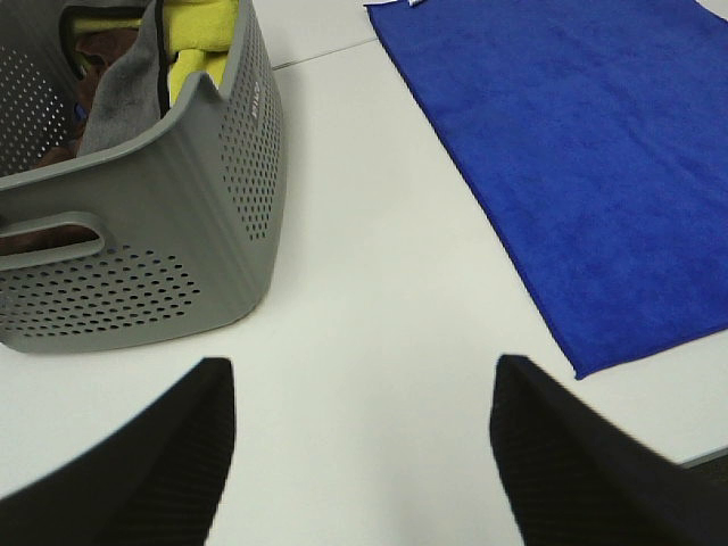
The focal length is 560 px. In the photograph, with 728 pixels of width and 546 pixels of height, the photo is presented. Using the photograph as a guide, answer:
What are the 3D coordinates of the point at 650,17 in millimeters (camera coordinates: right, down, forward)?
(318, -254, 625)

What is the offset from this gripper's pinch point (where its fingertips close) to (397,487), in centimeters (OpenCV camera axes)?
(2.3, 12.1, 23.9)

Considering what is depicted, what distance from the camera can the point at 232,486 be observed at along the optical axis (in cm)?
38.2

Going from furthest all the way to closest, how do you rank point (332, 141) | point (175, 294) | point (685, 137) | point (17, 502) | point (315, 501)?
point (332, 141) > point (685, 137) > point (175, 294) > point (315, 501) > point (17, 502)

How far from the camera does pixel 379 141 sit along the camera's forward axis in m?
0.58

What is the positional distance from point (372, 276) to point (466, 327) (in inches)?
3.63

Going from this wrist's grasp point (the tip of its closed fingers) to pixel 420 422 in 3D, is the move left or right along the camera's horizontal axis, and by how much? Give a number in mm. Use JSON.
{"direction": "right", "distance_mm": 40}

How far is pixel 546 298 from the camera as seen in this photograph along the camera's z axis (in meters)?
0.42

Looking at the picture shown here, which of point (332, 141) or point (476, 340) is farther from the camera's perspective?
point (332, 141)

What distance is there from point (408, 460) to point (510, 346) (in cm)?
10.9

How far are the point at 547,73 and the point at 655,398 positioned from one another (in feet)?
1.20

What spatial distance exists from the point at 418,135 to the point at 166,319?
0.997 ft

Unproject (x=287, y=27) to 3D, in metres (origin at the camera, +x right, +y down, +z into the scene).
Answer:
(-0.103, -0.305, 0.781)

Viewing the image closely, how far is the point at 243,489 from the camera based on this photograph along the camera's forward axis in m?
0.38

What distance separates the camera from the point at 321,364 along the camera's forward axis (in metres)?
0.43

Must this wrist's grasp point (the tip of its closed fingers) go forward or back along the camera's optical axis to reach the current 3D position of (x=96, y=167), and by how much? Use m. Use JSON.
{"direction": "forward", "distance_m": 0.198}

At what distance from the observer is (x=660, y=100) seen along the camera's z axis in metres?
0.54

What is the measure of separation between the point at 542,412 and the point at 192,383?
0.200 ft

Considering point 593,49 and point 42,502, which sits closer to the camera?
point 42,502

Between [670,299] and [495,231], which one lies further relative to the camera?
[495,231]

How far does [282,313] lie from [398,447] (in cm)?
15.0

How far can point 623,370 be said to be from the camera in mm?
380

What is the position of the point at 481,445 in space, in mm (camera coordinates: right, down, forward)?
(78, 128, 367)

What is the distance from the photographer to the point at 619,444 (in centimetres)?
8.4

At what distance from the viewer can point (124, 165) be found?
0.32 meters

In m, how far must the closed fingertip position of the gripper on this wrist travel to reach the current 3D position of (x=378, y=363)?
0.30

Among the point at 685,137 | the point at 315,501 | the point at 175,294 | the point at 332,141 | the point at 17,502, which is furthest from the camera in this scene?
the point at 332,141
